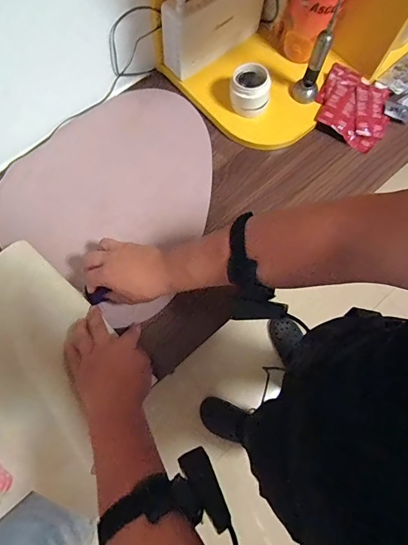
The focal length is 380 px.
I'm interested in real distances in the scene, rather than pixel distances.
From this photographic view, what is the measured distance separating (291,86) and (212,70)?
15.0 cm

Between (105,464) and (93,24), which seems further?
(93,24)

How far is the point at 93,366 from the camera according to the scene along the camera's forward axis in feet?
1.602

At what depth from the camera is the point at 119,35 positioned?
0.600m

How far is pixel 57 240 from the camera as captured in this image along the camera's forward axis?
62.2cm

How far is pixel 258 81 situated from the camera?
0.644m

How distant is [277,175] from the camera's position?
2.189 ft

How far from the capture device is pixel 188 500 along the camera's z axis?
0.354 meters

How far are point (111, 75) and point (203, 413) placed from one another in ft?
3.657

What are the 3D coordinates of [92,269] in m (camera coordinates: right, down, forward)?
(-0.159, -0.005, 0.533)

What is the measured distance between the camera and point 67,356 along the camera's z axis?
19.67 inches

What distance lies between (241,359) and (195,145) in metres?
0.920

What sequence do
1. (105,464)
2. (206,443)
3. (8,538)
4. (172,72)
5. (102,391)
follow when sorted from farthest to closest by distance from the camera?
(206,443) > (8,538) > (172,72) > (102,391) > (105,464)

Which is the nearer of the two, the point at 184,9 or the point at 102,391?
the point at 102,391

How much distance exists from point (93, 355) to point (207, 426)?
971 millimetres

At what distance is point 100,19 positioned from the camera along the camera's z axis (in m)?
0.598

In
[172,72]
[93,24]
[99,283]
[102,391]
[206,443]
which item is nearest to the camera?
[102,391]

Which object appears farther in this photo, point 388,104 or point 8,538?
point 8,538

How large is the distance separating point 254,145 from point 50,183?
1.190ft

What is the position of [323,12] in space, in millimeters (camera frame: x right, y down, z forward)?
(194, -422, 602)

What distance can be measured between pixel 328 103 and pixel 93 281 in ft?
1.690

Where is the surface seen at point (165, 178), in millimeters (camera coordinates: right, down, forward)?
(-69, -166, 660)

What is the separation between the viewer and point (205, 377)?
1382 millimetres
